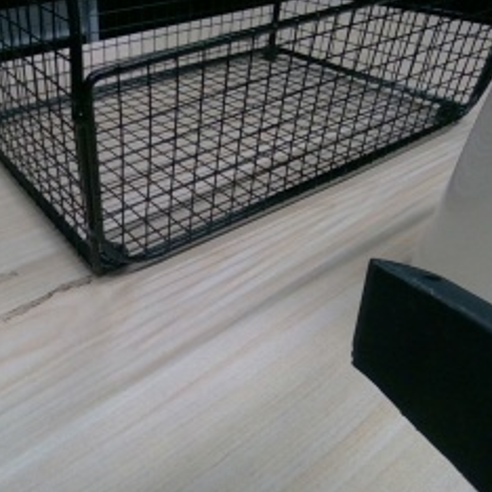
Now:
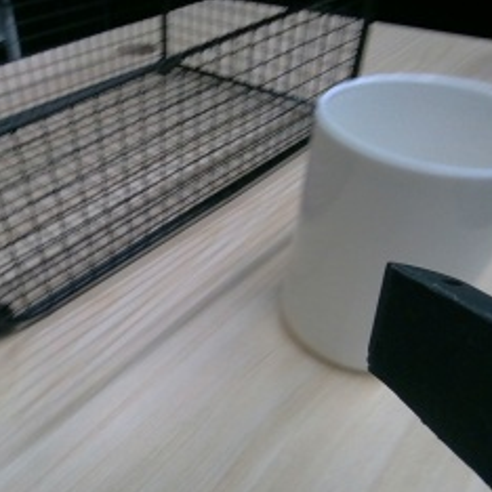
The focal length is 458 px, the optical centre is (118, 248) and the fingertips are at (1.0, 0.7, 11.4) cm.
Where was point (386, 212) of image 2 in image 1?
out of view
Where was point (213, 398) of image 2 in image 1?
[336, 358]
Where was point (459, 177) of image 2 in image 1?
out of view
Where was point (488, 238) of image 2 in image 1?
out of view
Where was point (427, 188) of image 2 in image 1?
out of view
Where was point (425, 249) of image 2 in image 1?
out of view
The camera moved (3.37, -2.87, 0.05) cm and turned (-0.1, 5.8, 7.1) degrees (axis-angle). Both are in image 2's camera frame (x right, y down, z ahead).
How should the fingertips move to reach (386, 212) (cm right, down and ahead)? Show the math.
In image 1: out of view, so can't triangulate
Depth by eye ≈ 14.0 cm
Right of the camera = (x − centre x) × depth ÷ focal length = (386 − 118) × 14.0 ÷ 458 = 8.2 cm
Down from the camera = (y − centre y) × depth ÷ focal length = (212 − 248) × 14.0 ÷ 458 = -1.1 cm
From the fingertips = (right, down, depth) − fingertips = (8.2, -1.1, 14.0) − (1.0, 0.7, 11.4) = (7.2, -1.8, 2.6) cm
Between the fingers? no
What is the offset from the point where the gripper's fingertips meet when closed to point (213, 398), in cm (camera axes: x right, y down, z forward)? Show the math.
In image 1: (336, 358)
Lens distortion: small
Corrected for the turn = (336, 358) rotated by (0.1, -5.8, -7.1) degrees = (293, 329)
Disparity in x = 293 − 213 = 80 px
Pixels from centre = 293 − 118 = 175 px
Depth = (focal length × move right − pixels from centre × move ahead) ÷ disparity = (458 × 3.37 − 175 × 0.05) ÷ 80 = (1543.46 − 8.75) ÷ 80 = 1534.71 ÷ 80 = 19.2 cm
Right of the camera = (x − centre x) × depth ÷ focal length = (213 − 118) × 19.2 ÷ 458 = 4.0 cm
Down from the camera = (y − centre y) × depth ÷ focal length = (398 − 248) × 19.2 ÷ 458 = 6.3 cm
From the fingertips = (right, down, depth) − fingertips = (4.0, 6.3, 19.2) − (1.0, 0.7, 11.4) = (3.0, 5.6, 7.8) cm
Between the fingers? no
